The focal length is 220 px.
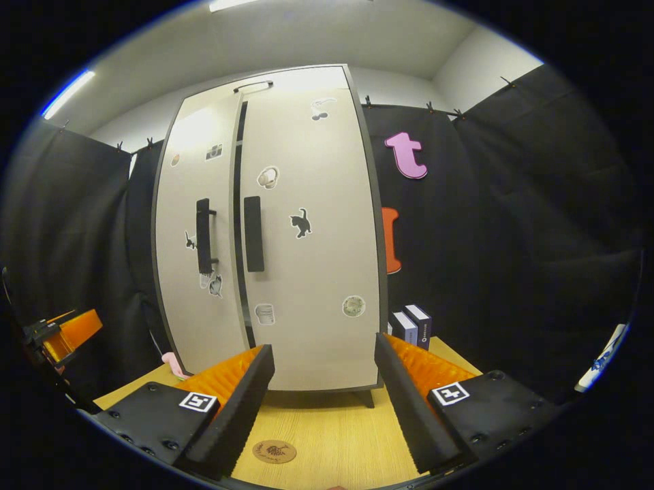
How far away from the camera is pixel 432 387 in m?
0.072

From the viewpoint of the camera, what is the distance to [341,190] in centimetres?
40.1

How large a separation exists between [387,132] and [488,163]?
22.93 inches

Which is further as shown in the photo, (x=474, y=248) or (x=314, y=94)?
(x=474, y=248)

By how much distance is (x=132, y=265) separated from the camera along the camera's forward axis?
3.213 ft

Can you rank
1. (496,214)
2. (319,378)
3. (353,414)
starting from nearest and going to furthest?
(319,378)
(353,414)
(496,214)

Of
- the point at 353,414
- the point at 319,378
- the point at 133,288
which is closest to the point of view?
the point at 319,378

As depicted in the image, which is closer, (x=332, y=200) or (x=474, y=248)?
(x=332, y=200)

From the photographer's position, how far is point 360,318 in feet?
1.274

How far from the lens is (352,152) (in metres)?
0.407

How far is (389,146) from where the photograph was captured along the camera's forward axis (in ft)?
3.165

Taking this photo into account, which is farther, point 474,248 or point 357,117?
point 474,248

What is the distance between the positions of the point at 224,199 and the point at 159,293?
313 millimetres

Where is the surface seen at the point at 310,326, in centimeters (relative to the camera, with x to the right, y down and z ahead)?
(-3.1, 17.6, 38.8)

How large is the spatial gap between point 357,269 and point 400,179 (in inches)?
29.57

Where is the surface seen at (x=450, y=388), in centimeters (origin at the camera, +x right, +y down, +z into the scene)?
(5.4, 6.8, 6.1)

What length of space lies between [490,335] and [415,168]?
3.515 ft

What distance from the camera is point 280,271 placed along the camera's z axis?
0.393 m

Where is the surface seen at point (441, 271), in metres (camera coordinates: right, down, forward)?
(0.539, 0.136, 0.920)

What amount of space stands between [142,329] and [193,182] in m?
1.350

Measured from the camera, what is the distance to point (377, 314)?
388mm

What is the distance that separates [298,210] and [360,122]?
271 millimetres

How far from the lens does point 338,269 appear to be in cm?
39.3
